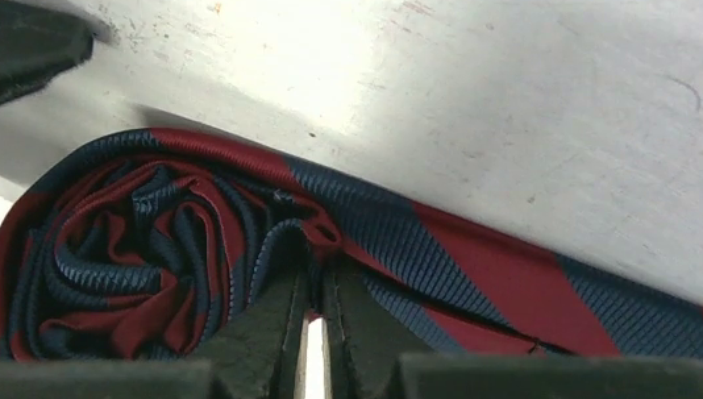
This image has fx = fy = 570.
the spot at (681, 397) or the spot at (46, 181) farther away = the spot at (46, 181)
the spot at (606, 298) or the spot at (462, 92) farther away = the spot at (606, 298)
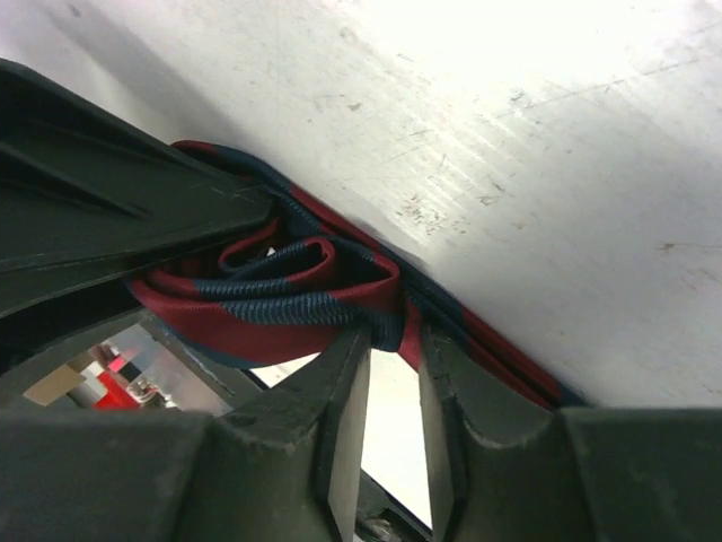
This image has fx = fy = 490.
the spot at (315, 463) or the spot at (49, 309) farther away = the spot at (49, 309)
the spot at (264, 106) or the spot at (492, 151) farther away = the spot at (264, 106)
